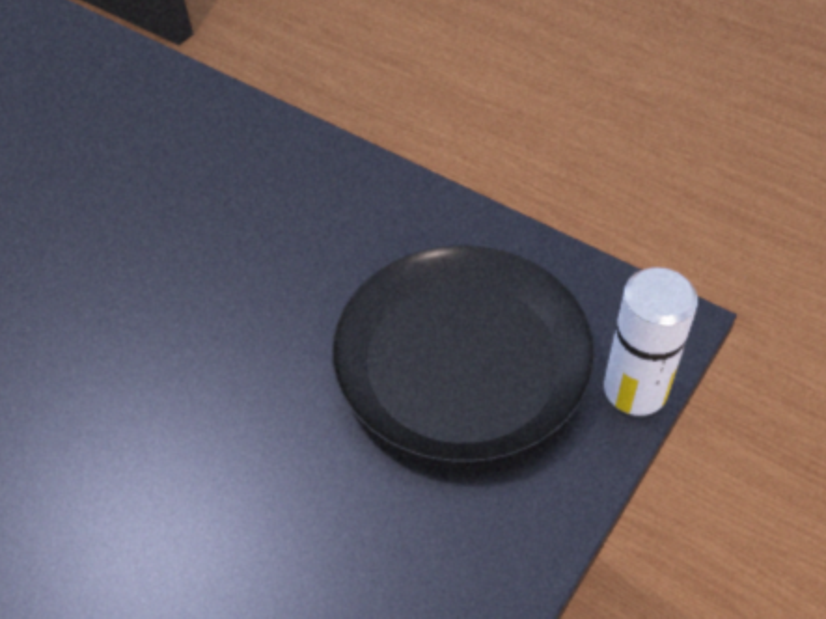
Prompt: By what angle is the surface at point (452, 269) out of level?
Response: 35°

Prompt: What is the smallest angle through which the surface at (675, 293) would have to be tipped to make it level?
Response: 0°

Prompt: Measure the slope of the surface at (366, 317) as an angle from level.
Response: 35°

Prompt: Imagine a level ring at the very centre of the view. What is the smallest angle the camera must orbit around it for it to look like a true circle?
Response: 37°

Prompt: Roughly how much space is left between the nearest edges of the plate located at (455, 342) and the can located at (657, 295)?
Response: 1.1 cm

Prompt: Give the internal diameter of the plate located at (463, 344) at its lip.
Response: 21.8 cm

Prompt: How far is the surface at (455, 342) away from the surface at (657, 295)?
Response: 20.4 cm

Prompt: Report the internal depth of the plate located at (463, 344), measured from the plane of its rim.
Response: 2.2 cm

